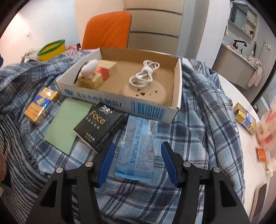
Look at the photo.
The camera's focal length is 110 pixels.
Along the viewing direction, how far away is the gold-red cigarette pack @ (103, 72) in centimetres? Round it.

Approx. 21 cm.

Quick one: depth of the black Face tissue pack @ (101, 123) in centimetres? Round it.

Approx. 14 cm.

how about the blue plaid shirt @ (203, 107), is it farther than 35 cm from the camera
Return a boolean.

False

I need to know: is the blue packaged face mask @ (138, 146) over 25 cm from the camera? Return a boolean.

False

